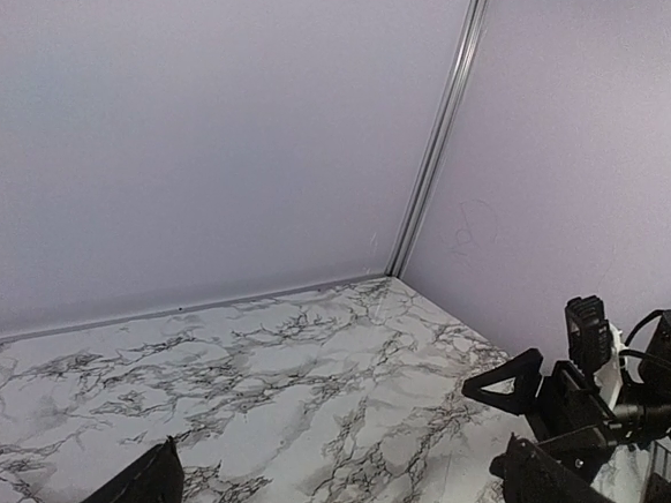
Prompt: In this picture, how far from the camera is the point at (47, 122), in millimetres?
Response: Depth: 372 mm.

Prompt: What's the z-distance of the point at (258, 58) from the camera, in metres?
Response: Close to 0.523 m.

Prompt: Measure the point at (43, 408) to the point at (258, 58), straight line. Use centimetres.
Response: approx 54.8 cm

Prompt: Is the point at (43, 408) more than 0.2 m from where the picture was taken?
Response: yes

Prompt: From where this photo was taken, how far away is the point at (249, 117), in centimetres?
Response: Roughly 55.9 cm from the viewpoint.

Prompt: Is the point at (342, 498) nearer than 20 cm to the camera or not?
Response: no

